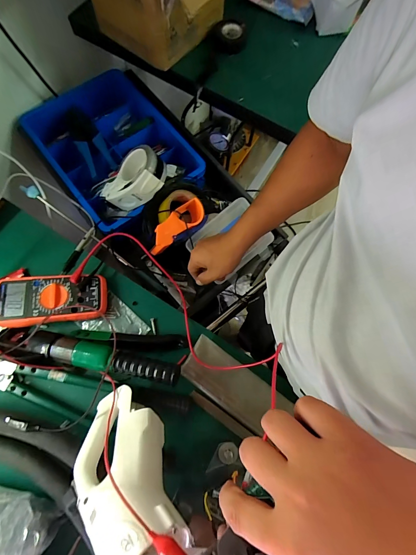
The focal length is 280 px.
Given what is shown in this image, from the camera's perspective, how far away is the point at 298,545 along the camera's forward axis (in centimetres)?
14.6

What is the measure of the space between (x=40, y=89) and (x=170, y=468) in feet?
2.859

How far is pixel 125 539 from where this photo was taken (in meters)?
0.247

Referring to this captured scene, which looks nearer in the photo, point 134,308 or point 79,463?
point 79,463

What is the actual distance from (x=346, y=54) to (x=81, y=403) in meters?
0.553

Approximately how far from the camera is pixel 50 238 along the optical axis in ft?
1.716

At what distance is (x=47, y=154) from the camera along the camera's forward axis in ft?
2.219

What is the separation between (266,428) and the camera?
196mm

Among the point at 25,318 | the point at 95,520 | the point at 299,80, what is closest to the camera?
the point at 95,520

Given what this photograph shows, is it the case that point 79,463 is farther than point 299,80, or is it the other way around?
point 299,80

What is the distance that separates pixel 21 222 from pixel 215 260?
1.245 feet

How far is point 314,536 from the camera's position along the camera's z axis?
0.143 metres

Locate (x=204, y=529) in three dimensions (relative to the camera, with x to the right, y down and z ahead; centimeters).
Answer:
(-0.4, 27.3, 29.5)

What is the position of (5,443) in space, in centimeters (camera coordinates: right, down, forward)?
(-29.0, 23.8, 39.1)

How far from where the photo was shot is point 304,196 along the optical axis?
410 millimetres

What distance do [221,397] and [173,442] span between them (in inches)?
3.90

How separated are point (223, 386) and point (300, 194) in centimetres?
32.2

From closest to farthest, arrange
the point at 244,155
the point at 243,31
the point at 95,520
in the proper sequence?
1. the point at 95,520
2. the point at 243,31
3. the point at 244,155

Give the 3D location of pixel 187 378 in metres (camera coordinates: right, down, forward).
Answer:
(-0.035, 0.169, 0.462)

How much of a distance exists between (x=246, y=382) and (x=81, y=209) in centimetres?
52.7

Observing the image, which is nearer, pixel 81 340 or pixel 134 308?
pixel 81 340

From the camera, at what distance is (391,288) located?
220mm

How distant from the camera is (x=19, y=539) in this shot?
1.101 ft
